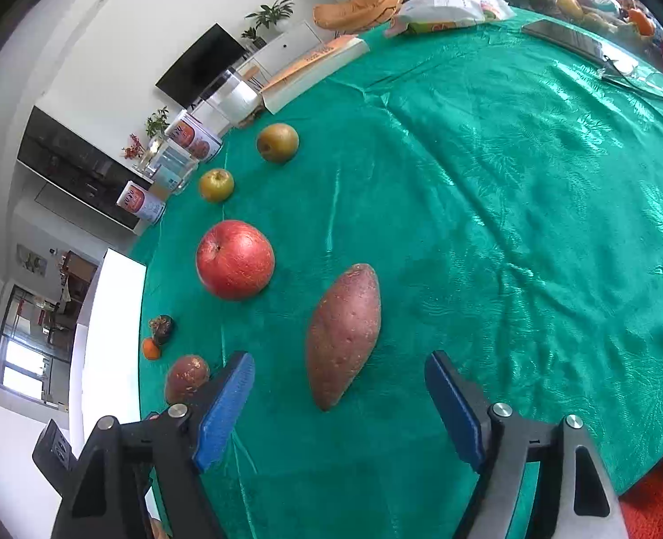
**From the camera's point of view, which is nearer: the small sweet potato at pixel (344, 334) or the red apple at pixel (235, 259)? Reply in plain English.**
It's the small sweet potato.

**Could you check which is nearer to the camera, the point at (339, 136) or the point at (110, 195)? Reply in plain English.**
The point at (339, 136) is in front.

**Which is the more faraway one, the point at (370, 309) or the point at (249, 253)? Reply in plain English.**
the point at (249, 253)

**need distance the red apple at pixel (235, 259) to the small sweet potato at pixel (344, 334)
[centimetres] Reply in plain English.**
That's roughly 10.6 cm.

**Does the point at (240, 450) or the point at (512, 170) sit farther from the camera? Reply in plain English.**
It's the point at (240, 450).

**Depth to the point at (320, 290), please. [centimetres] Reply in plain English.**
Approximately 19.8 cm.

